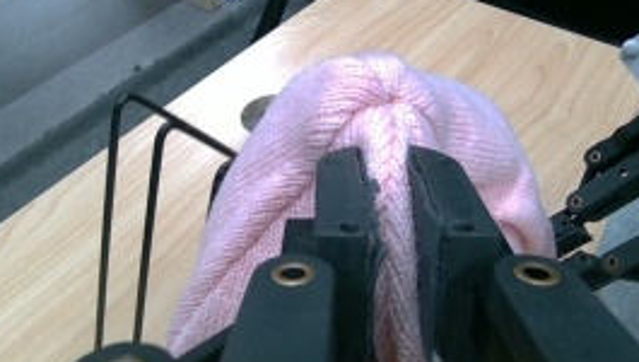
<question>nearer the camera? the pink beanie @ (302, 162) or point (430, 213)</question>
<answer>point (430, 213)</answer>
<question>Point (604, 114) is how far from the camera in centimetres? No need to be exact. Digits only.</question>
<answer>41</answer>
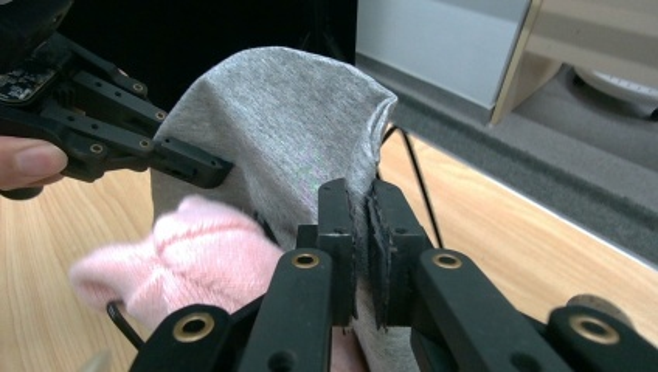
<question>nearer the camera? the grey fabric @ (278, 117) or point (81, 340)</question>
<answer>grey fabric @ (278, 117)</answer>
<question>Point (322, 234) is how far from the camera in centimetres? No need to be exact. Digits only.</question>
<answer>8</answer>
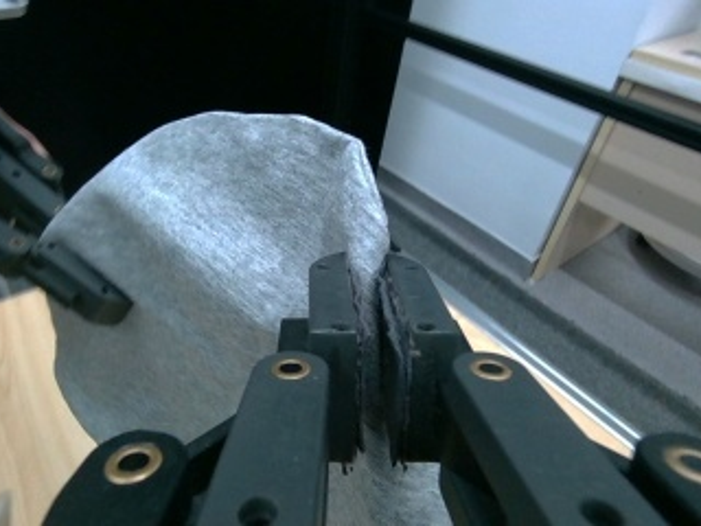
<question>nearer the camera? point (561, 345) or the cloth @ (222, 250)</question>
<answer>cloth @ (222, 250)</answer>
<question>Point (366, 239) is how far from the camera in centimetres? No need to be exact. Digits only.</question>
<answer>11</answer>
